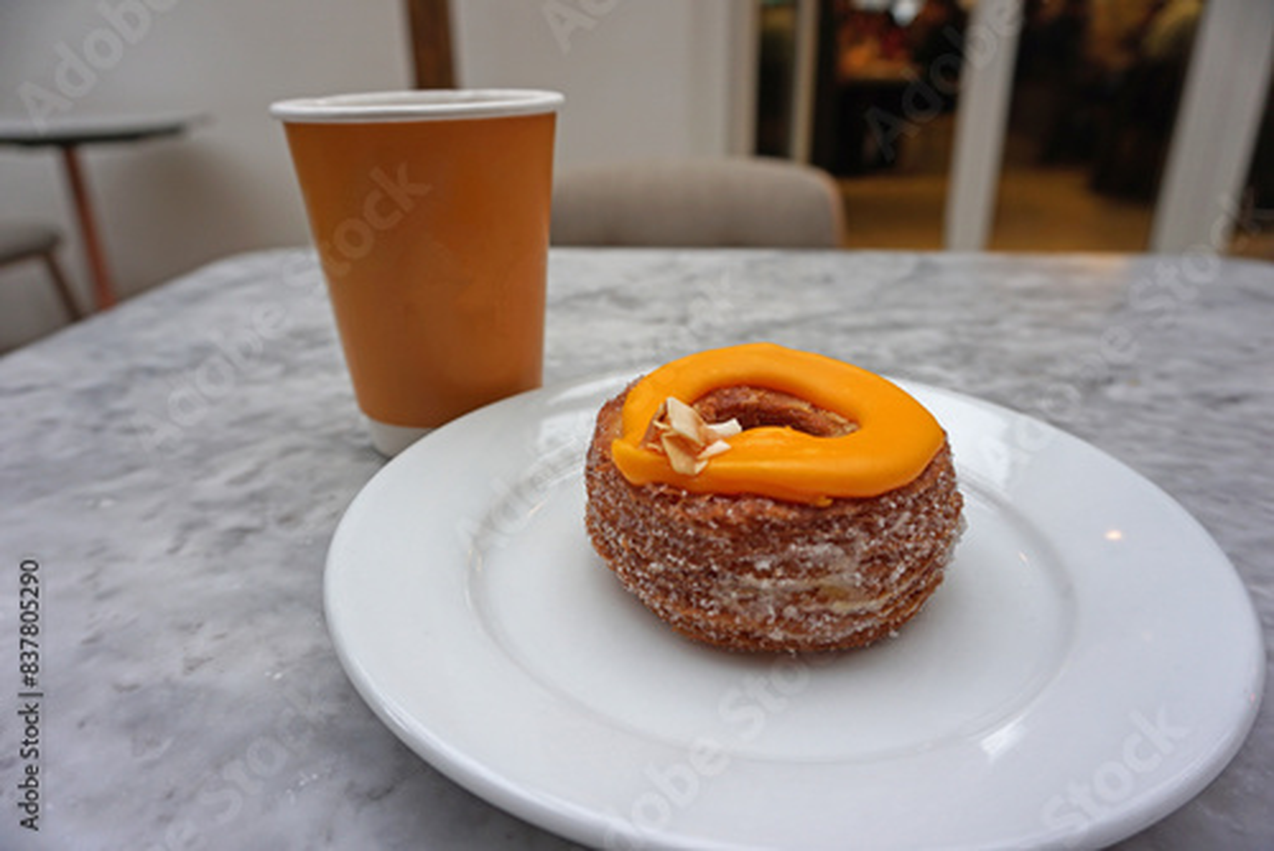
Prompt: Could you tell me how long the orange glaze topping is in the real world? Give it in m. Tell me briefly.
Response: Approximately 0.075 m.

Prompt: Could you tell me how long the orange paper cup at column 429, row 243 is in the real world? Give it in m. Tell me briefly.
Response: Approximately 0.098 m.

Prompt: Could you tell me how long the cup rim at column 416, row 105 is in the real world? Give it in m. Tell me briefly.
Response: Approximately 0.083 m.

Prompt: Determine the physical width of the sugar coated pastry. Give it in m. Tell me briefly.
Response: Somewhere near 0.088 m.

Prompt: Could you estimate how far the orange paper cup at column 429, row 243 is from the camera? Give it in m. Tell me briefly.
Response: Close to 0.308 m.

